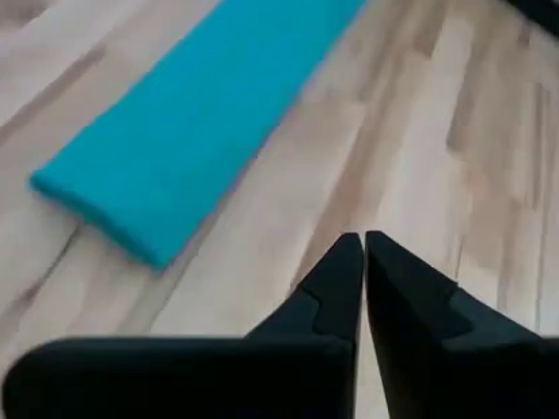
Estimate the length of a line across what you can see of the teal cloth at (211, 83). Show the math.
Actual span ~ 10.3 cm
Opposite edges: (175, 47), (265, 137)
Span in pixels = sqrt((265 - 175)**2 + (137 - 47)**2) = 127 px
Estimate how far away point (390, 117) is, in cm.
44.7
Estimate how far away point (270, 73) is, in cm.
38.6
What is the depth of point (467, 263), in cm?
40.2
